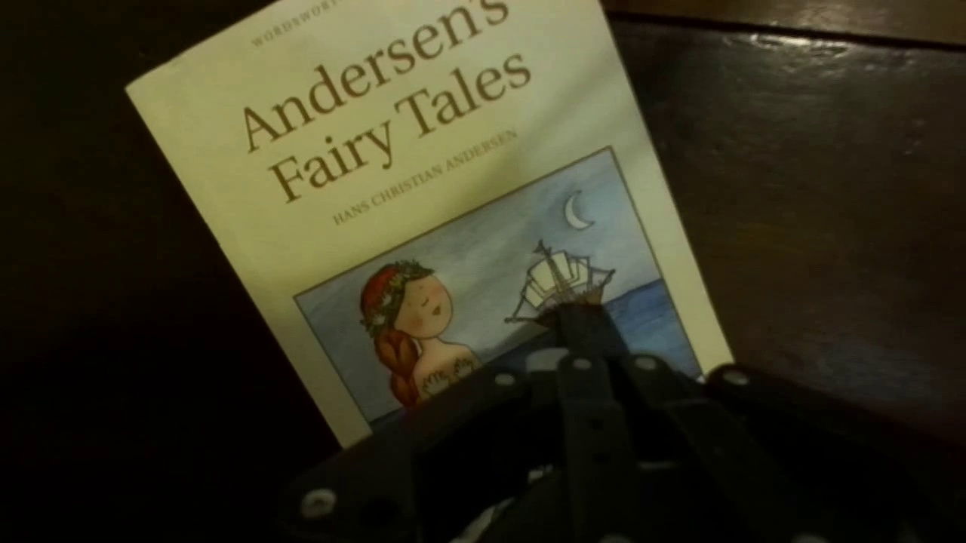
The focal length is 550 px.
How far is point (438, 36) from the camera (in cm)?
16.3
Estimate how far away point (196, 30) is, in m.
0.17
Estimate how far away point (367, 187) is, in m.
0.17
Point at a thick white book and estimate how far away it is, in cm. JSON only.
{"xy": [404, 140], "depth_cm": 17.0}
